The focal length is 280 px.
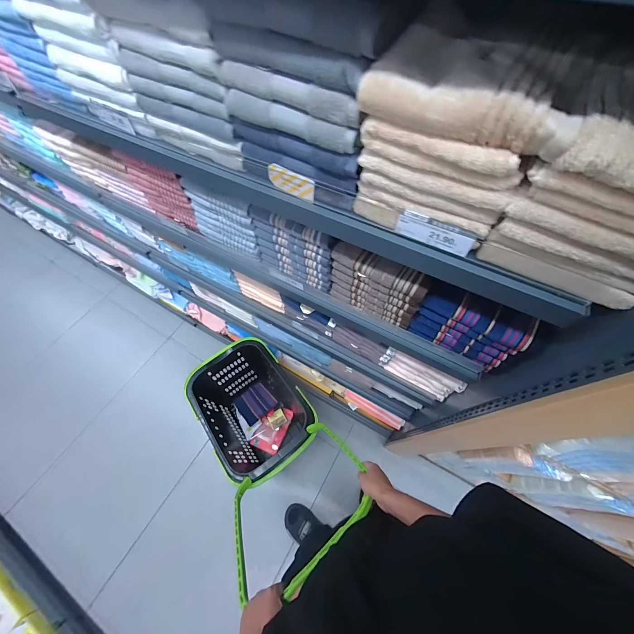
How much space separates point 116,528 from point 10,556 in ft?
1.390

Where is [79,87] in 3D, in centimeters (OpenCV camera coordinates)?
(-45.1, -43.6, 52.3)

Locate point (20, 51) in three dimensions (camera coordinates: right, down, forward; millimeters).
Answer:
(-590, -528, 548)

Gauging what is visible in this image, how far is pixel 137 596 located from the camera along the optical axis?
1.129 metres

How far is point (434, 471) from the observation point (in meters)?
1.288

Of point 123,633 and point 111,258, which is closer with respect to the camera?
point 123,633

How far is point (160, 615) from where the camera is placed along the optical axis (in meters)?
1.118

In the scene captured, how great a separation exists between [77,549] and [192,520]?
54.3 cm

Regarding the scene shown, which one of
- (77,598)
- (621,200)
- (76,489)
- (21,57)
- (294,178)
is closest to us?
(621,200)

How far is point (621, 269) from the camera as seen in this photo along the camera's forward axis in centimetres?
29.0

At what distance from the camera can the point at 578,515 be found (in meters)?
0.851

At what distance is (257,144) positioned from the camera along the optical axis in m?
0.417

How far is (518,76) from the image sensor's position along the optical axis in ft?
0.785

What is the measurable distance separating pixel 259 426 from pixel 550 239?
1.323 metres

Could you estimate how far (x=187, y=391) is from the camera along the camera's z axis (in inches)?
44.74

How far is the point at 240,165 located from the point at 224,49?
0.147m

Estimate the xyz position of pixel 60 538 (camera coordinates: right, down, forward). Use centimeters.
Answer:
(-122.2, 105.3, 131.1)

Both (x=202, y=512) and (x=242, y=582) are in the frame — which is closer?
(x=242, y=582)

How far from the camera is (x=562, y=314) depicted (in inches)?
13.87

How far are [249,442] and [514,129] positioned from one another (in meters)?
1.409

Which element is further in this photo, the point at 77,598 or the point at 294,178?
the point at 77,598

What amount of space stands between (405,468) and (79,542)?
163.1 cm

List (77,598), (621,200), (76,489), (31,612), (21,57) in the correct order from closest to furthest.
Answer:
(621,200) → (21,57) → (31,612) → (77,598) → (76,489)
